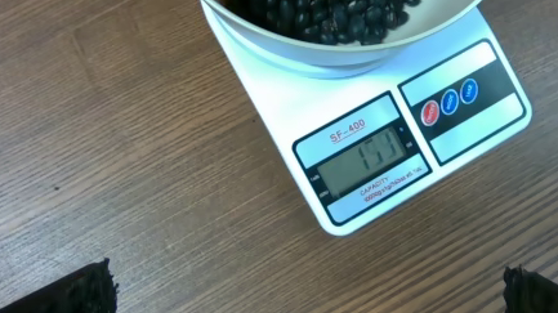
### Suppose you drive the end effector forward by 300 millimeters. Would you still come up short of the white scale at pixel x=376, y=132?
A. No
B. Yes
A.

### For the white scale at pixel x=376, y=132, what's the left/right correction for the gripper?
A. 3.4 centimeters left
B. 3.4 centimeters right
B.

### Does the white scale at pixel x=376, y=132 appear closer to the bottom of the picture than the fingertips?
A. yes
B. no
B.

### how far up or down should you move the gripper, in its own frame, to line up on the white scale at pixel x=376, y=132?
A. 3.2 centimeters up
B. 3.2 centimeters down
B.

